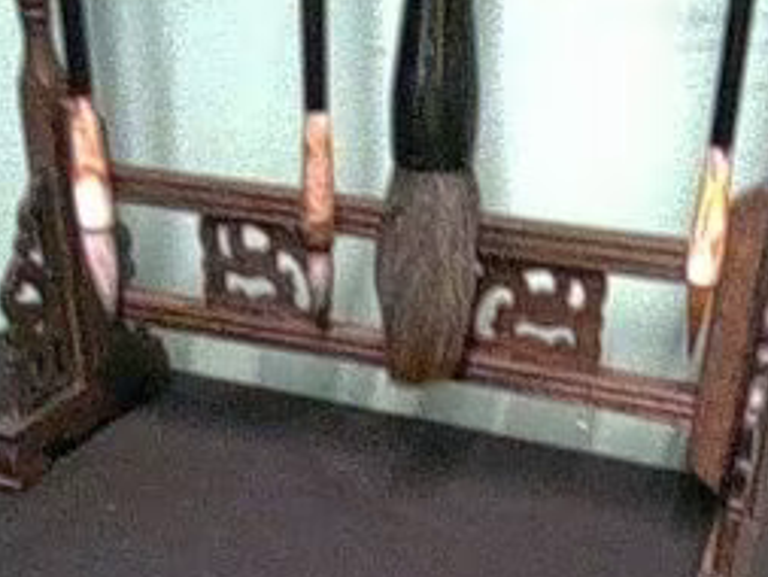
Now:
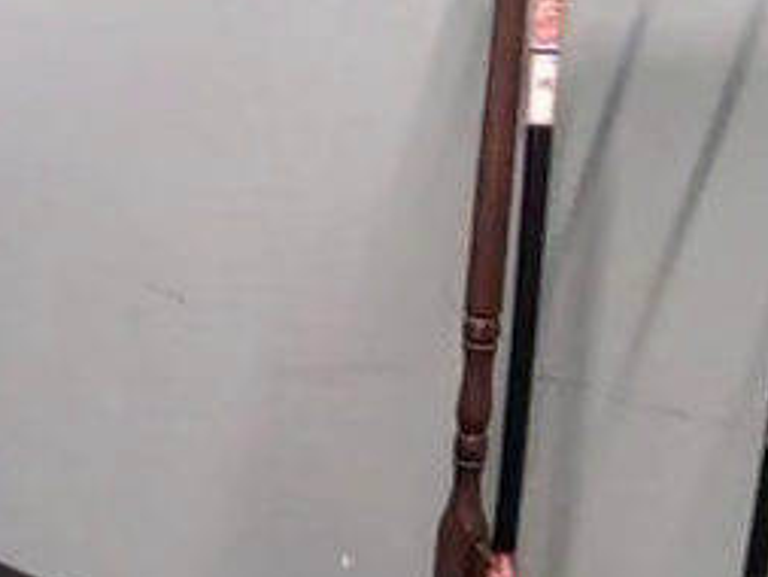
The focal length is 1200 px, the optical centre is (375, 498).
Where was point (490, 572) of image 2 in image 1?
[73, 121]
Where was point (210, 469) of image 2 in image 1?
out of view
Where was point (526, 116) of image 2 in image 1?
out of view
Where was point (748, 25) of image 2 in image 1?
out of view
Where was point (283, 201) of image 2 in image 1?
out of view
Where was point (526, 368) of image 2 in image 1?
out of view
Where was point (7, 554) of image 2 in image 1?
out of view
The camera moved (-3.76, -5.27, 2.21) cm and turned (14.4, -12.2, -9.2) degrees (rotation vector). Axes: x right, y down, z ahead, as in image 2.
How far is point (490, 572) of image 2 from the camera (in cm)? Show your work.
Match in image 1: (73, 121)
Lens distortion: small
With the camera's turn undone = (73, 121) rotated by (-14.4, 12.2, 9.2) degrees = (378, 419)
Disparity in y = 419 − 572 = -153 px
Pixels from centre = 419 − 498 = -79 px
Depth = (focal length × move down − pixels from centre × move ahead) ÷ disparity = (1200 × (-5.27) − (-79) × 2.21) ÷ (-153) = (-6324 − (-174.59)) ÷ (-153) = -6149.41 ÷ (-153) = 40.2 cm
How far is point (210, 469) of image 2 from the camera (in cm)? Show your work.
Match in image 1: out of view, so can't triangulate
Depth by eye ≈ 59.3 cm
